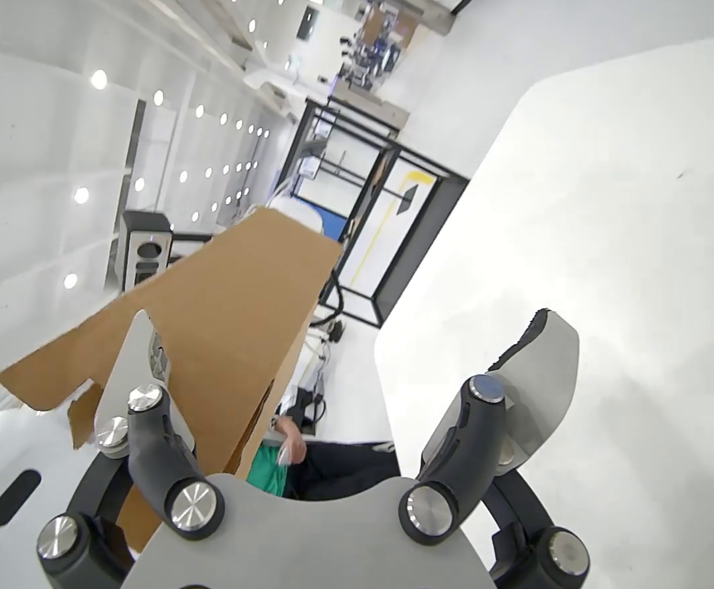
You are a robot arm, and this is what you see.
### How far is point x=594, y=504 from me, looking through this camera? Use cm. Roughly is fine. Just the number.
24

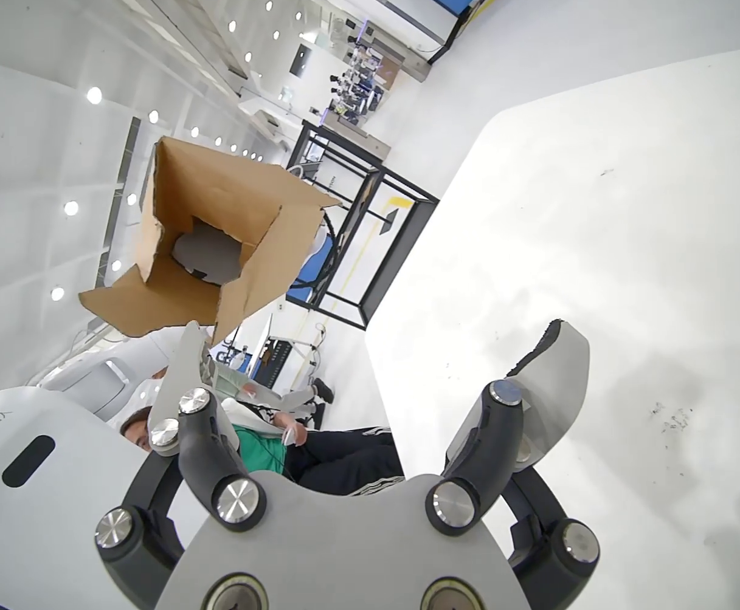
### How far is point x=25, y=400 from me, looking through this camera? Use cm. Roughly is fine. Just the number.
31

